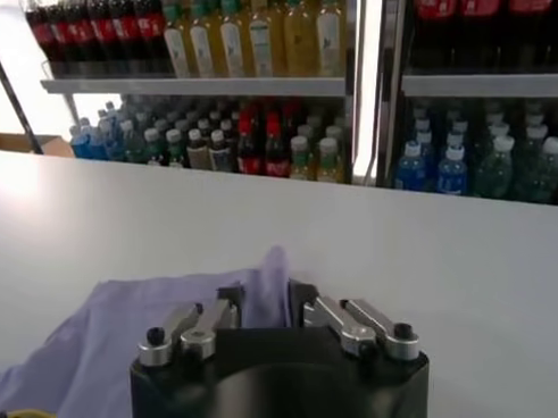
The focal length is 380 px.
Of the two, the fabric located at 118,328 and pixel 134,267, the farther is pixel 134,267.
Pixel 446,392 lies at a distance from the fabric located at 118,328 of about 18.2 cm.
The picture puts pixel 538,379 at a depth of 17.9 cm.
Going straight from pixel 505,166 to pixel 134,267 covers 75.0 cm.
